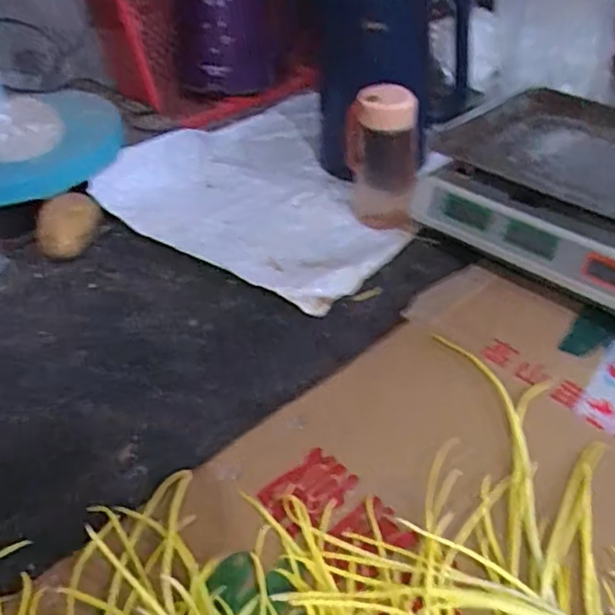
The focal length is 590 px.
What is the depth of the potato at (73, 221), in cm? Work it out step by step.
Edges: (69, 192), (69, 259)
True span ≈ 7.7 cm
Span in pixels = 259 - 192 = 67 px
Depth = focal length · true span / span in pixels = 590 · 7.7 / 67 = 67.8 cm
